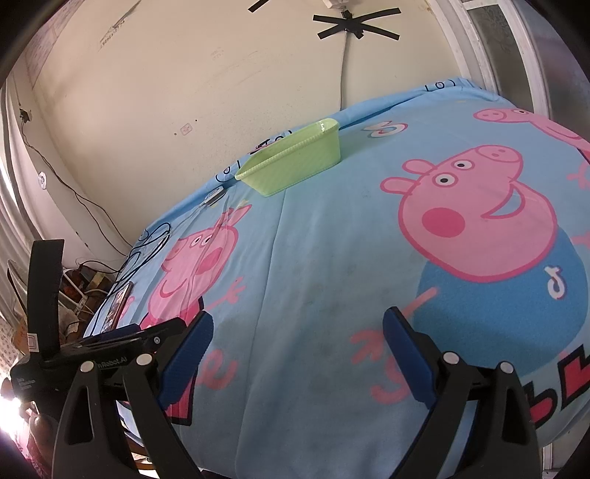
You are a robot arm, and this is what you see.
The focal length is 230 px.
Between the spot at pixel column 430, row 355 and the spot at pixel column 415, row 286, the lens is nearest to the spot at pixel column 430, row 355.
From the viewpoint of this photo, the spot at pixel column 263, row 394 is 11.6 centimetres away.
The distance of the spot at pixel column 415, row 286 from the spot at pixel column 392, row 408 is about 7.0 centimetres.
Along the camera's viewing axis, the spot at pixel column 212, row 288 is 22.8 centimetres out.
